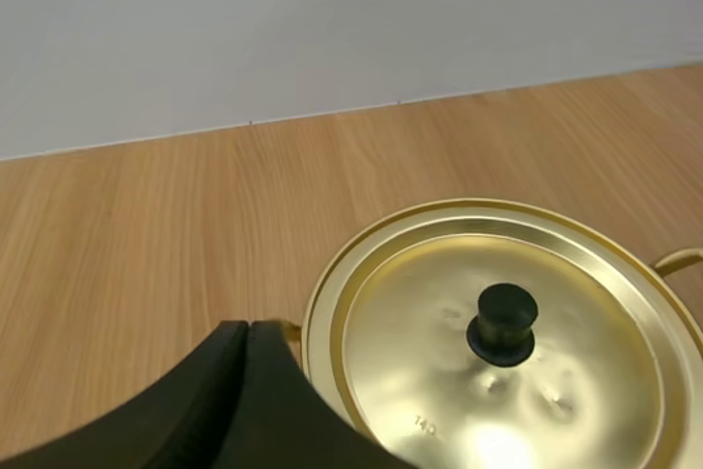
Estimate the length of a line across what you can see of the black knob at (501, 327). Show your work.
Physical size: about 3.4 cm
Edge pixels: (498, 365), (505, 284)
Size in the image = sqrt((505 - 498)^2 + (365 - 284)^2) = 81 px
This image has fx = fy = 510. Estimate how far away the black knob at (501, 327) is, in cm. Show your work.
Distance = focal length * physical size / size in the image = 510 * 3.4 / 81 = 21.4 cm
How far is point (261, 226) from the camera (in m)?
0.383
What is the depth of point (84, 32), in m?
0.389
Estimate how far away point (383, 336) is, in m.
0.232
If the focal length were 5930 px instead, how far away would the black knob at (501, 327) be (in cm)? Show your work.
Distance = focal length * physical size / size in the image = 5930 * 3.4 / 81 = 248.9 cm
